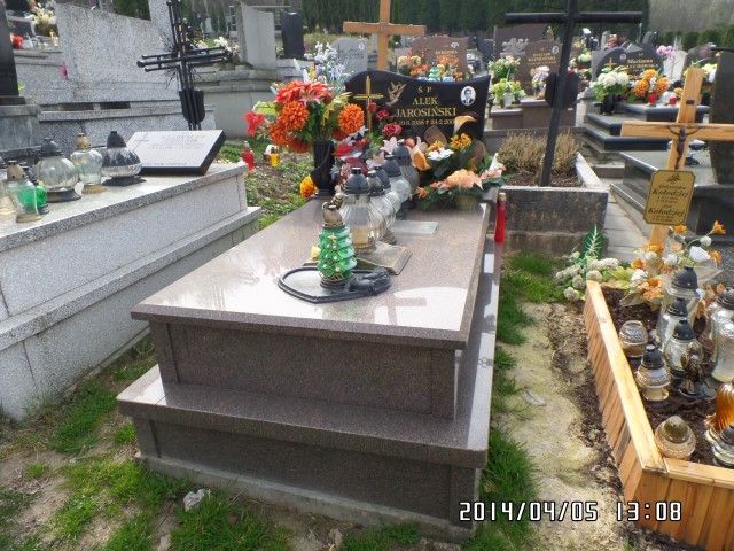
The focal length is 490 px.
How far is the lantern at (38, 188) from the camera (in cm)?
232.6
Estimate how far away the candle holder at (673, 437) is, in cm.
160.4
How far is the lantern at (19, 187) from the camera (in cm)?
216.5
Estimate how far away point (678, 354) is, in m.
1.914
